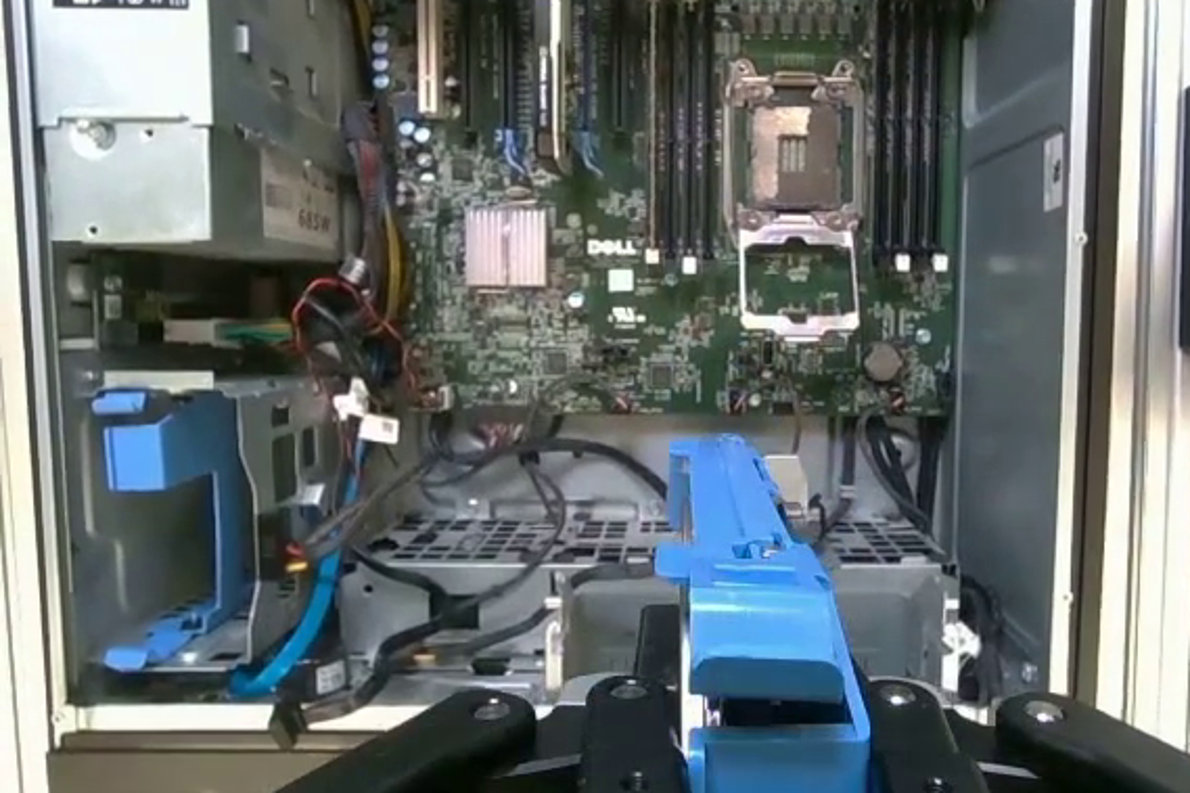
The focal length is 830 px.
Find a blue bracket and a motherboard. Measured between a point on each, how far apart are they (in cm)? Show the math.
Blue bracket: at (783, 787), depth ≈ 9.8 cm
Motherboard: at (672, 101), depth ≈ 45.6 cm
Gap across the image ≈ 20.5 cm
Depth gap = 45.6 − 9.8 = 35.8 cm
Distance = √(gap across the image² + depth gap²) = √(20.5² + 35.8²) = 41.3 cm
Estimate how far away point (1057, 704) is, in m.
0.11
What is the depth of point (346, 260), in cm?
45.3
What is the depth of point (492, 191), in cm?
46.4
